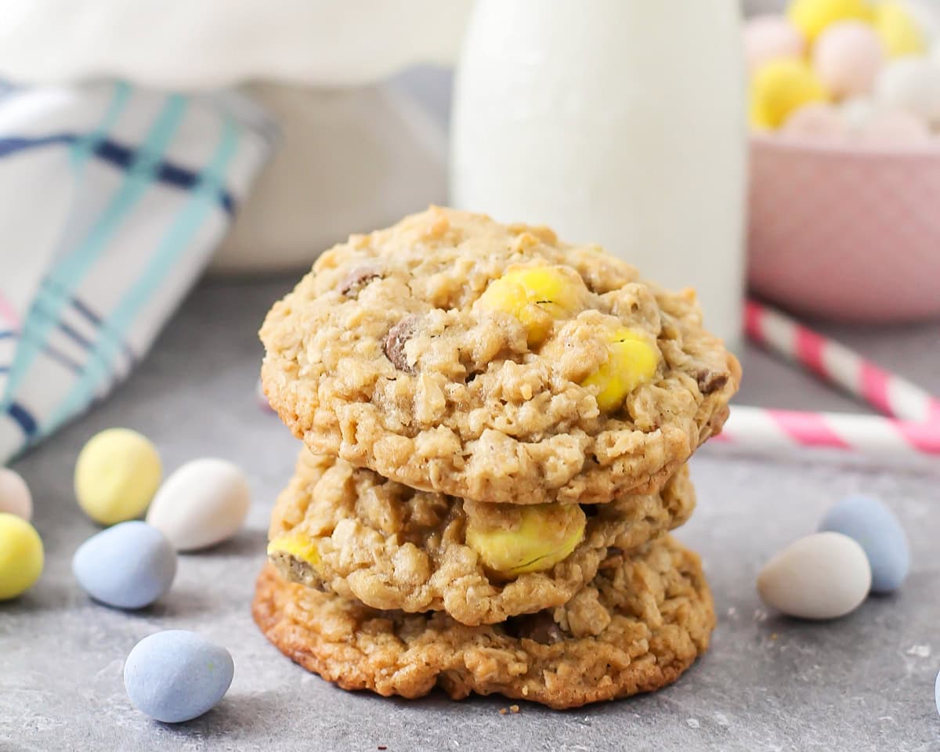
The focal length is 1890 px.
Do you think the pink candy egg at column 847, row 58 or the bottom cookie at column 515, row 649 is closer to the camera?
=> The nearer one is the bottom cookie.
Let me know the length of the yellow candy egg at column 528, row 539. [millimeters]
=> 20 mm end to end.
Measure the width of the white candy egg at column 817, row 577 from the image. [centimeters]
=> 1.6 cm
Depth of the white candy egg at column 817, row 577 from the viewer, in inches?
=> The white candy egg at column 817, row 577 sits about 14.3 in away.
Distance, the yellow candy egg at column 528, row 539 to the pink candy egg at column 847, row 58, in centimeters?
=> Best guess: 24.6 cm.
